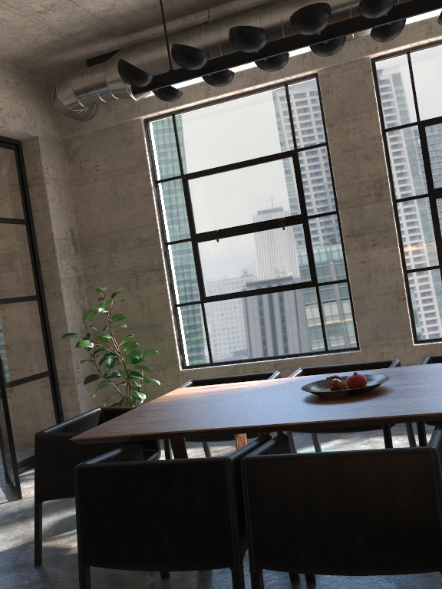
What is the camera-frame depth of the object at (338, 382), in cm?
344.8
